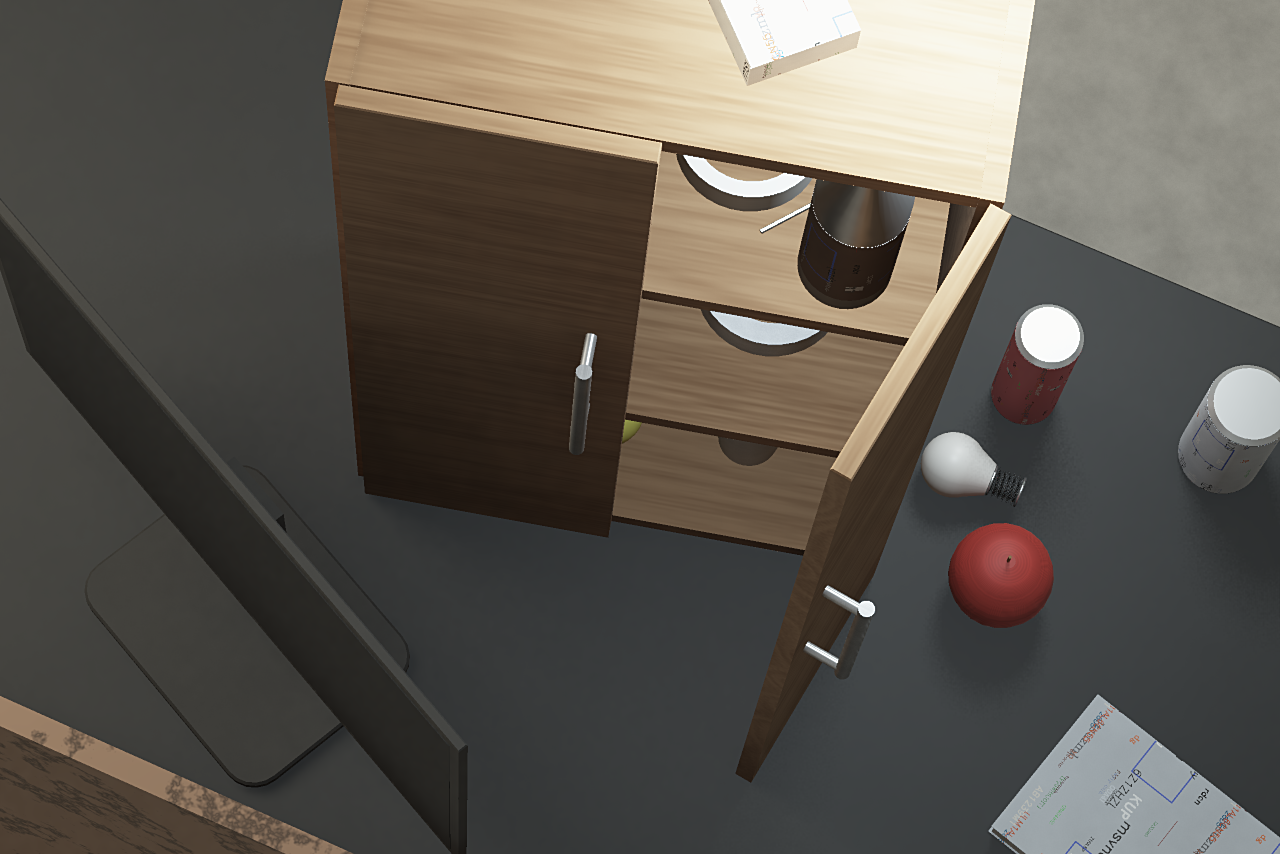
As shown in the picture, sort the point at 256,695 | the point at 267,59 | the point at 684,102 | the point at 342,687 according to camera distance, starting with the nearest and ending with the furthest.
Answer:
the point at 684,102
the point at 342,687
the point at 256,695
the point at 267,59

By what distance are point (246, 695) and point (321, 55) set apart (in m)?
0.547

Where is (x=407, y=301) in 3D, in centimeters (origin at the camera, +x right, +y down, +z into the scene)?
(-15.5, -8.4, 229.1)

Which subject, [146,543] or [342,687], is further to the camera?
[146,543]

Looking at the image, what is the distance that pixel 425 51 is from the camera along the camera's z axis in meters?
2.032

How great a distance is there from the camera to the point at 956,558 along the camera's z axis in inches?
104.03

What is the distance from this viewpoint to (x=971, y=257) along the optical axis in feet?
6.578

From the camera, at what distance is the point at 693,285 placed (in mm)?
2243

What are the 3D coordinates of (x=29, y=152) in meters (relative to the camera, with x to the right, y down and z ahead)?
(-0.493, -0.222, 2.775)

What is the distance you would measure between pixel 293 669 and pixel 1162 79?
1.457 meters

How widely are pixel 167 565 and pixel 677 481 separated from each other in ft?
1.317

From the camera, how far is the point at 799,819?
262.1 cm

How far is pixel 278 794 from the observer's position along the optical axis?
102.65 inches

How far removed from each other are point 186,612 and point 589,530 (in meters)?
0.317

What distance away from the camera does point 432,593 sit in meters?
2.667

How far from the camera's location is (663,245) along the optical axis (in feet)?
7.387

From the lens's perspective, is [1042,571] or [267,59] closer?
[1042,571]
